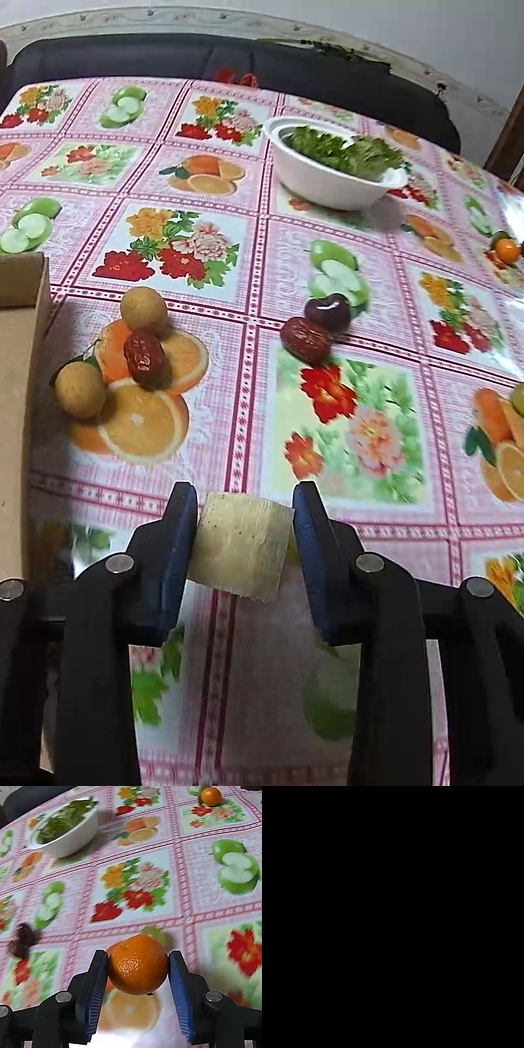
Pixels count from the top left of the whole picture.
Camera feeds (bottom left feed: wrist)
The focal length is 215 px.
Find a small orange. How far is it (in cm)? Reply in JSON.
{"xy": [138, 970], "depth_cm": 10.6}
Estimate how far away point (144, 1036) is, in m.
0.140
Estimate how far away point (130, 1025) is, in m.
0.150
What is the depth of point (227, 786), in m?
0.341
